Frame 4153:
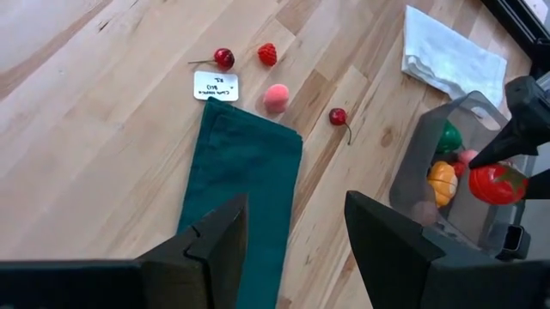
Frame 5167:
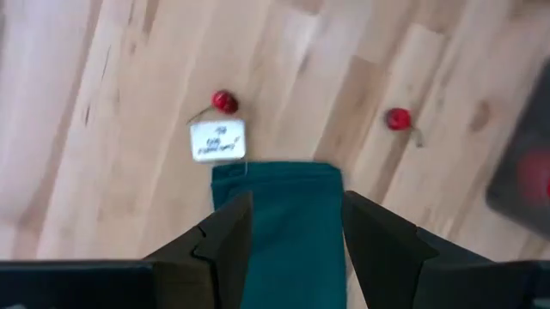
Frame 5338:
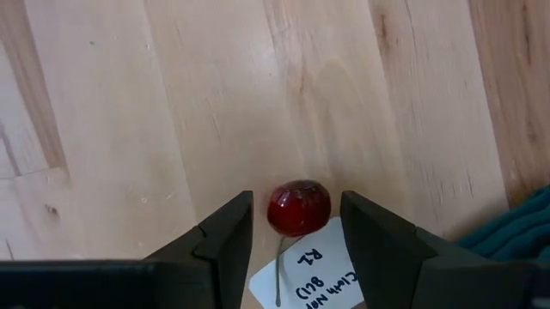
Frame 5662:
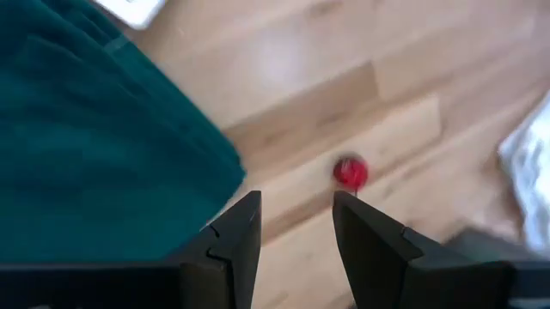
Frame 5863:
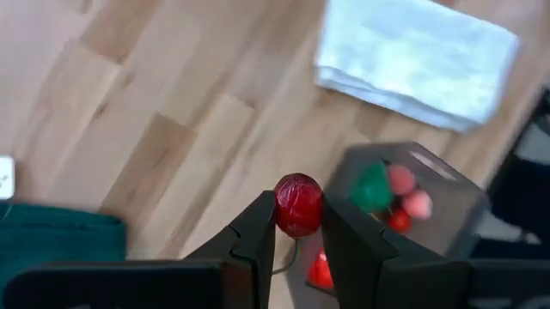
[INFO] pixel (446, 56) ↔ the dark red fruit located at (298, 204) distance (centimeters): 31.7
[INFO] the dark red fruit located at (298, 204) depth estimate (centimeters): 10.1
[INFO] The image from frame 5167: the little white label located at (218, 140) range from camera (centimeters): 26.3
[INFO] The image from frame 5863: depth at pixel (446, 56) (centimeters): 31.8
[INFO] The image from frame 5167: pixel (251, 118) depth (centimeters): 26.5
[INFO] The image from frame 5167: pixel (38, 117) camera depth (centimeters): 24.7
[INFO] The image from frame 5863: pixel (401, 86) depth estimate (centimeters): 30.4
